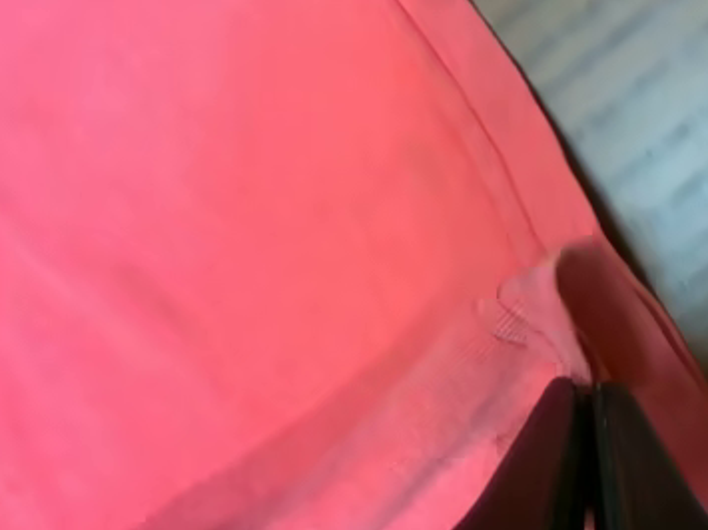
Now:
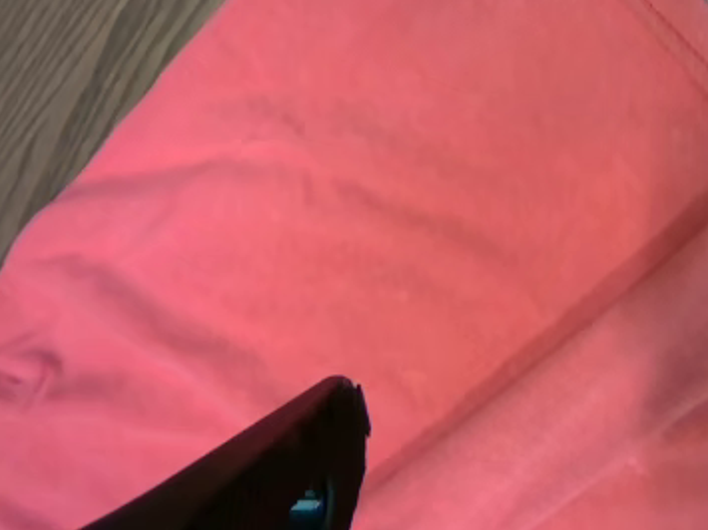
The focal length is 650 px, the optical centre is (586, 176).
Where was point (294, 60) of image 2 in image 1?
[203, 432]
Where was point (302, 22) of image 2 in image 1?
[223, 382]
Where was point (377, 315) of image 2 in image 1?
out of view
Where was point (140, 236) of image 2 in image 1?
out of view
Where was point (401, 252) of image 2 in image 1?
out of view
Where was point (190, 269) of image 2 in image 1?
out of view
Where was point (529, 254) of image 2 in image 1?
out of view
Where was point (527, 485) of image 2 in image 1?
out of view
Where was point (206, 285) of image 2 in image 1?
out of view
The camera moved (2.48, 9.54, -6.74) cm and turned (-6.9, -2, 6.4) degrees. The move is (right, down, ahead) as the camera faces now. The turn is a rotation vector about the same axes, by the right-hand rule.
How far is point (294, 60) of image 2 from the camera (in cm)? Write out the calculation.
Same point in image 1: (203, 432)
Lens distortion: small
Without the rotation = (203, 432) rotated by (6.9, 2, -6.4) degrees = (273, 378)
Parallax in y = 378 - 60 = 318 px
Pixels from centre = 378 - 176 = 202 px
Depth = (focal length * move down - pixels from centre * move ahead) / parallax = (650 * 9.54 - 202 * (-6.74)) / 318 = (6201 - (-1361.48)) / 318 = 7562.48 / 318 = 23.8 cm
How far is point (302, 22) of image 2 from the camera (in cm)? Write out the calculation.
Same point in image 1: (223, 382)
Lens distortion: small
Without the rotation = (223, 382) rotated by (6.9, 2, -6.4) degrees = (283, 331)
Parallax in y = 331 - 22 = 309 px
Pixels from centre = 331 - 176 = 155 px
Depth = (focal length * move down - pixels from centre * move ahead) / parallax = (650 * 9.54 - 155 * (-6.74)) / 309 = (6201 - (-1044.7)) / 309 = 7245.7 / 309 = 23.4 cm
